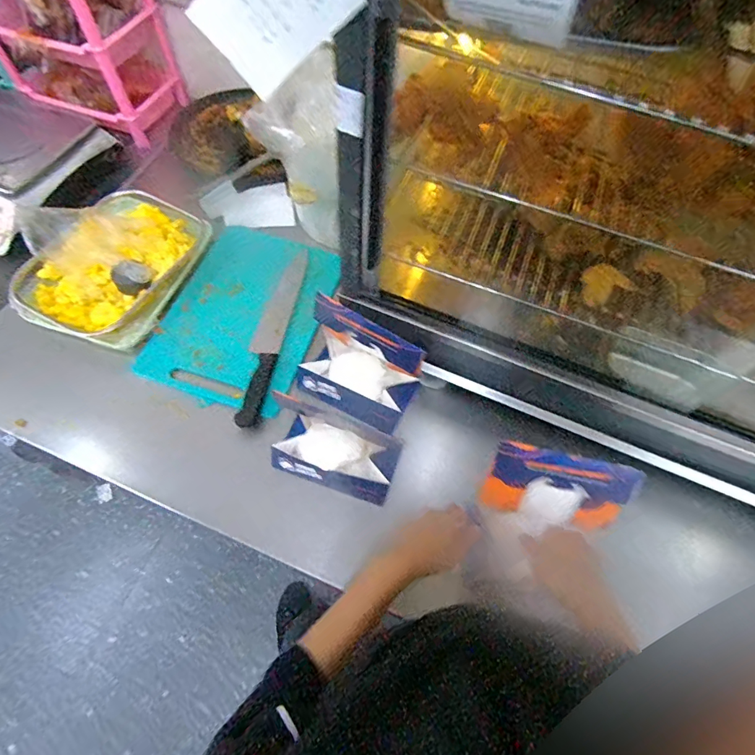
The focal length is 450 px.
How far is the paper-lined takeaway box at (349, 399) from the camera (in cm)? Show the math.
Opposite edges: (314, 316), (420, 371)
Physical size ~ 18.1 cm
Apparent size = sqrt((420 - 314)**2 + (371 - 316)**2) = 119 px
Depth = focal length * physical size / apparent size = 450 * 18.1 / 119 = 68.4 cm
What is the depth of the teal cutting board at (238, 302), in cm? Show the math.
Opposite edges: (281, 237), (204, 404)
Physical size ~ 31.9 cm
Apparent size = sqrt((281 - 204)**2 + (404 - 237)**2) = 184 px
Depth = focal length * physical size / apparent size = 450 * 31.9 / 184 = 78.0 cm
